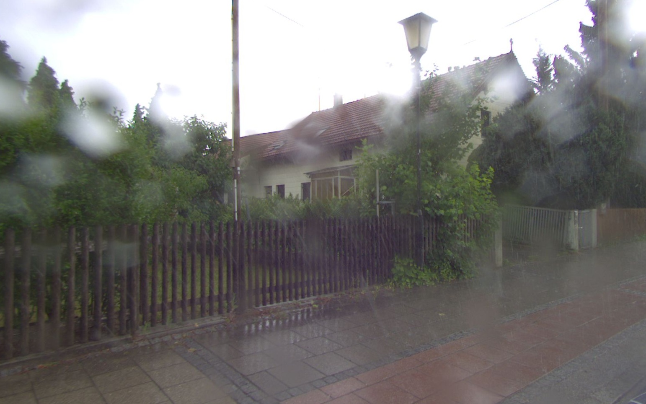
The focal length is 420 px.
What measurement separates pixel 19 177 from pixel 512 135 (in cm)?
1358

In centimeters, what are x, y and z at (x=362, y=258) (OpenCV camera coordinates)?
(67, 93, 709)

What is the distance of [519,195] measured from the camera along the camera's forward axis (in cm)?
1318

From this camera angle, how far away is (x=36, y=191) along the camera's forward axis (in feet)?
11.4

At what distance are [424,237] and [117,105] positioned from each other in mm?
4959

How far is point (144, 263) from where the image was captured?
267 inches

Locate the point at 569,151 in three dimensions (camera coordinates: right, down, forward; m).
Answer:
(6.77, -1.35, 11.65)

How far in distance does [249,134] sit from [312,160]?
34.2 ft

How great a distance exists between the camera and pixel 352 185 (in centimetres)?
809

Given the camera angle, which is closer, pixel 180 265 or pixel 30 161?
pixel 30 161

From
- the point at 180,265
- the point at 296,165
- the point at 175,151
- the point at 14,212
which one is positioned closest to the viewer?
the point at 14,212

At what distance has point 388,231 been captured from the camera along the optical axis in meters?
6.45

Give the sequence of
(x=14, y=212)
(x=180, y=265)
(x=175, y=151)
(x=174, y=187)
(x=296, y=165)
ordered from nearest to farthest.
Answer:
(x=14, y=212) < (x=180, y=265) < (x=174, y=187) < (x=175, y=151) < (x=296, y=165)

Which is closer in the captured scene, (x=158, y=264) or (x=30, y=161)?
(x=30, y=161)

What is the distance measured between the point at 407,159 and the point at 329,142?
11572 millimetres

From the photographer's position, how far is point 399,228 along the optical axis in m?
6.63

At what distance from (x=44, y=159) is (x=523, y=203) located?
42.6 ft

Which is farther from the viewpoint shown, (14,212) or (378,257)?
(378,257)

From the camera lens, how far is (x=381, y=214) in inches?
296

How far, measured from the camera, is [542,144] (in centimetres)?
1196

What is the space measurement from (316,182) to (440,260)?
12.7m

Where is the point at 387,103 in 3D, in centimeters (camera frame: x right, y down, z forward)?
(124, -182, 795)

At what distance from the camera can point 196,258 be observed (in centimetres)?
873
